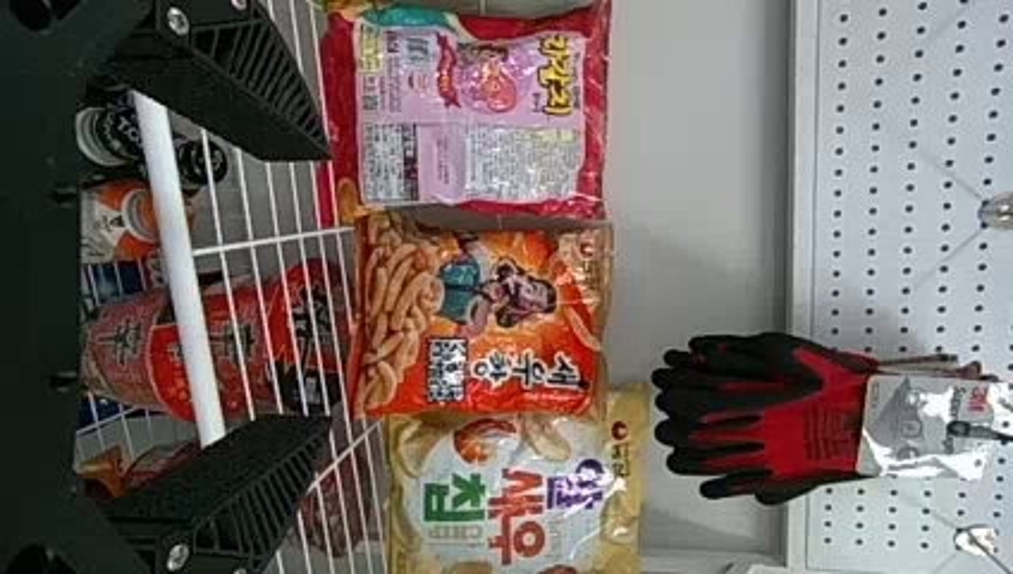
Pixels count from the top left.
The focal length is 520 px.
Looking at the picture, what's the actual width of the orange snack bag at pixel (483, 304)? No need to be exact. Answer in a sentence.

The breadth of the orange snack bag at pixel (483, 304) is about 8 inches.

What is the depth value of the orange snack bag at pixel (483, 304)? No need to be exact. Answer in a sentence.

Relative to the camera, the orange snack bag at pixel (483, 304) sits at a depth of 16 inches.

